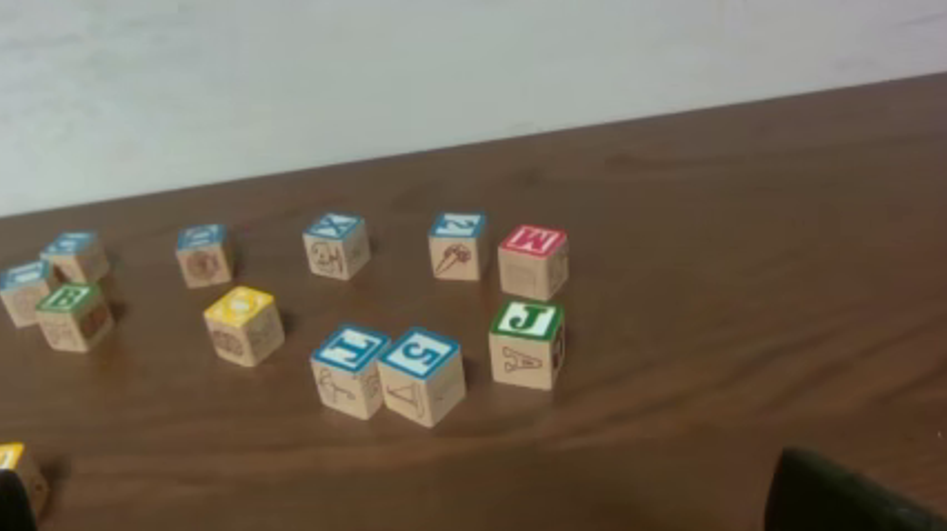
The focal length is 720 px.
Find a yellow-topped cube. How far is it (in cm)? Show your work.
Pixel: (241, 316)
Endpoints: (232, 289), (257, 362)
Size in the image = √((257 − 232)² + (362 − 289)²) = 77 px
Physical size ≈ 4.4 cm
Distance from the camera = focal length × physical size / size in the image = 720 × 4.4 / 77 = 41.1 cm
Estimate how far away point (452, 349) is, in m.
0.34
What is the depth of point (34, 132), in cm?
60.8
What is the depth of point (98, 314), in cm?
44.3
